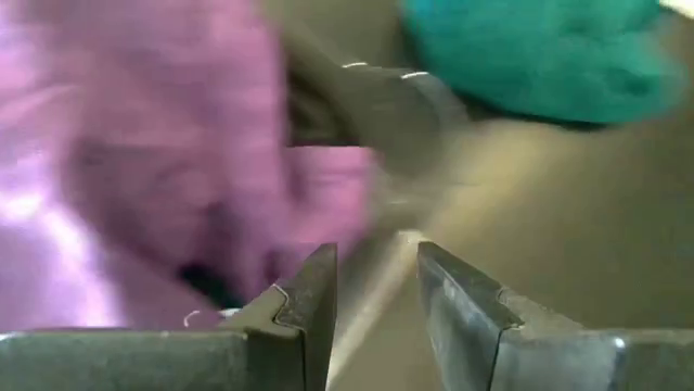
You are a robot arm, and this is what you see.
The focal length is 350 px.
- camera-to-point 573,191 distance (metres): 0.24
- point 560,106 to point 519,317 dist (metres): 0.22
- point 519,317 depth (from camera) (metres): 0.06
